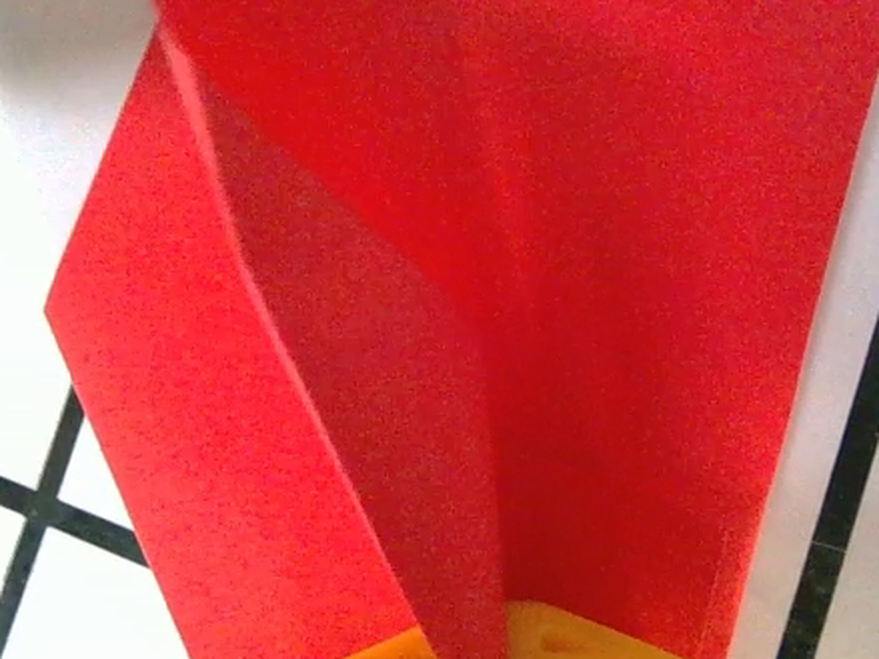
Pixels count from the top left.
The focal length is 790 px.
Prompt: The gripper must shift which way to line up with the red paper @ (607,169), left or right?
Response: right

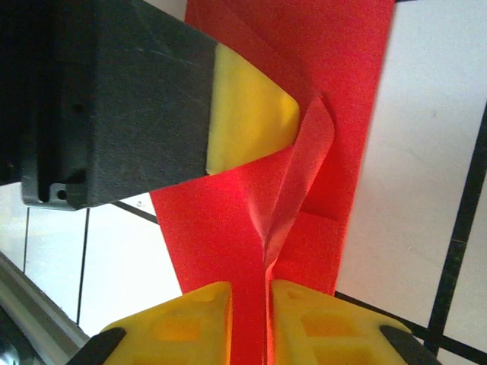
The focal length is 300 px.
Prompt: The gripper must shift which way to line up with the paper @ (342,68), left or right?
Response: right

